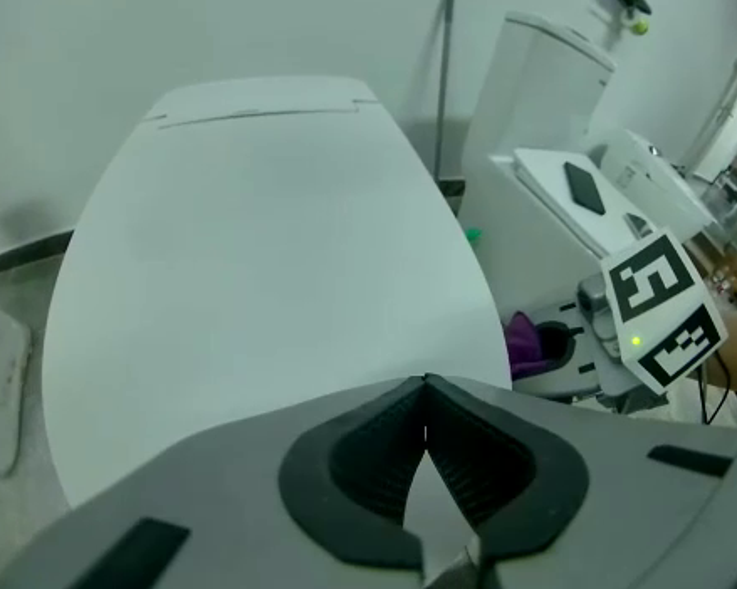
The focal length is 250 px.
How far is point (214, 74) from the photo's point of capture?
0.487 metres

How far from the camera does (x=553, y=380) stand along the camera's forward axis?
164mm

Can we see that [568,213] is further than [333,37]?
No

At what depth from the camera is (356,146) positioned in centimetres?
27.8

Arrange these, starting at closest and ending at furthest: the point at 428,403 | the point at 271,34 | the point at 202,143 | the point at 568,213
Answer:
the point at 428,403 < the point at 202,143 < the point at 568,213 < the point at 271,34

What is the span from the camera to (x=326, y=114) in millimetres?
316

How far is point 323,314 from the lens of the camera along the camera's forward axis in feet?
0.583

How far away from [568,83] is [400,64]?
1.583ft

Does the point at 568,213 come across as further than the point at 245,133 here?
Yes

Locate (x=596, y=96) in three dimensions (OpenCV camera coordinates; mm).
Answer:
(616, -534, 388)

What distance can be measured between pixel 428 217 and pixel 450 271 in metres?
0.062

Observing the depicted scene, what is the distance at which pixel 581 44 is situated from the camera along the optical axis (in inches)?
10.41

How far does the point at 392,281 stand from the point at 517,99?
21.40 inches

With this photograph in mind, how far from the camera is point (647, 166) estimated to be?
0.679 metres

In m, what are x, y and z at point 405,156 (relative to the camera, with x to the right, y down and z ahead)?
(0.041, -0.165, 0.275)

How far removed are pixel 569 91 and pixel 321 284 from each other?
2.398ft

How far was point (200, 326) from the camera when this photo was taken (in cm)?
16.7

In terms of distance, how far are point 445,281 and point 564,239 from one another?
0.387 meters

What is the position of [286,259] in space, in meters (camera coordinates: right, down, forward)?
(-0.064, -0.026, 0.196)

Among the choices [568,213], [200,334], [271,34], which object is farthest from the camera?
[271,34]

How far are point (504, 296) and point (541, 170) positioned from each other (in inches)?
13.10

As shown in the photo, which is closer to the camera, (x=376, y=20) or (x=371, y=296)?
(x=371, y=296)

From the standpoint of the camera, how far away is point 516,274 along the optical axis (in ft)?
1.798
